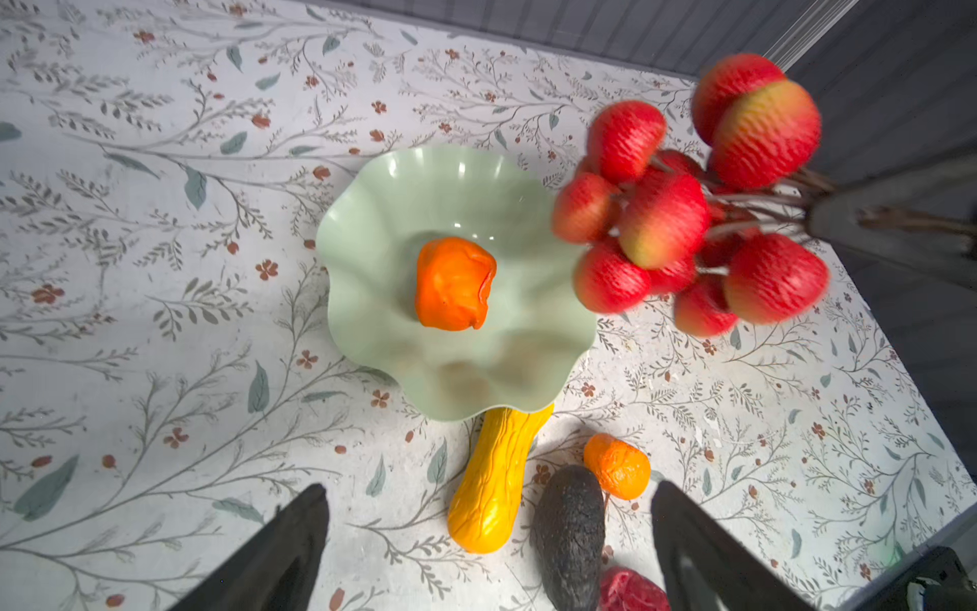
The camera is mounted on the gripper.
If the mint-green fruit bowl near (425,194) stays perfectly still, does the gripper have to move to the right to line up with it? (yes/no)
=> no
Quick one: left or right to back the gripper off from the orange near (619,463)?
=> left
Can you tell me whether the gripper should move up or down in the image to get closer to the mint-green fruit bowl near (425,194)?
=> up
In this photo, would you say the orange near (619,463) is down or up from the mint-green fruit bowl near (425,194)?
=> down
